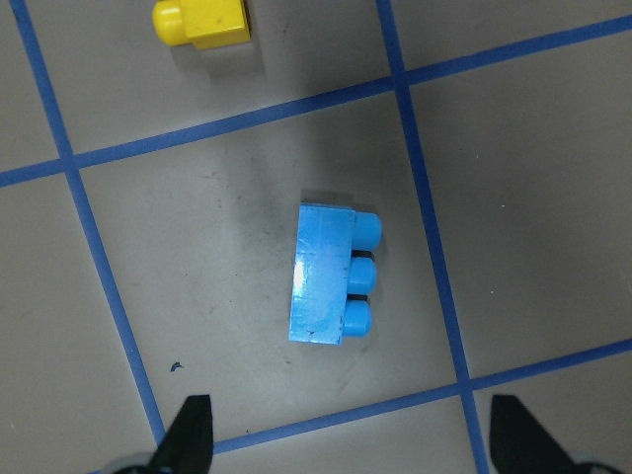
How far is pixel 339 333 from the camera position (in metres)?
0.317

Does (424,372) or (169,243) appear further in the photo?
(424,372)

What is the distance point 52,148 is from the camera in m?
0.319

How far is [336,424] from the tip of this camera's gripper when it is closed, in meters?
0.220

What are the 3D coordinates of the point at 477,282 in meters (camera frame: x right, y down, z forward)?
(0.120, 0.033, 0.347)

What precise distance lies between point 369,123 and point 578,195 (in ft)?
0.537

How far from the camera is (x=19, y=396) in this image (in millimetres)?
348

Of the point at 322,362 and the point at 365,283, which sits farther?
the point at 322,362

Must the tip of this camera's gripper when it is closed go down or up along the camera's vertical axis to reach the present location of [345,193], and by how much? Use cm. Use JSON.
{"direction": "up", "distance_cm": 9.1}

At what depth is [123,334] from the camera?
0.344 m

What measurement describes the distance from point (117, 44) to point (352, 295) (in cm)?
24.0

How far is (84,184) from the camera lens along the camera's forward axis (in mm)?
324

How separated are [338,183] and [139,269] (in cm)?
15.8

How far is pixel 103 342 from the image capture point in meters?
0.344

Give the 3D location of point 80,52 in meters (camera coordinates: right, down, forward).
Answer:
(-0.162, -0.126, 0.310)

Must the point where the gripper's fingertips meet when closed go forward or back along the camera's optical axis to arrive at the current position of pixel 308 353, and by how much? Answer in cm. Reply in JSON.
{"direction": "forward", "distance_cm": 19.1}

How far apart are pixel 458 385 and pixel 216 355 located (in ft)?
0.622

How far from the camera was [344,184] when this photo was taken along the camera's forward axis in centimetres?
33.1

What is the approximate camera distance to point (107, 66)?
312 millimetres

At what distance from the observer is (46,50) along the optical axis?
30.9 centimetres

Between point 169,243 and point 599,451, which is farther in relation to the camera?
point 599,451

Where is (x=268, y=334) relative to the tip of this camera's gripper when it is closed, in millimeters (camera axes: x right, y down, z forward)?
(-51, 15, 187)

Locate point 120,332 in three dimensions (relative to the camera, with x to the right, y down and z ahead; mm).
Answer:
(-148, 70, 343)

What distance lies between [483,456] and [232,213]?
279 millimetres

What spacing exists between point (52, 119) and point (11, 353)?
17.7 cm
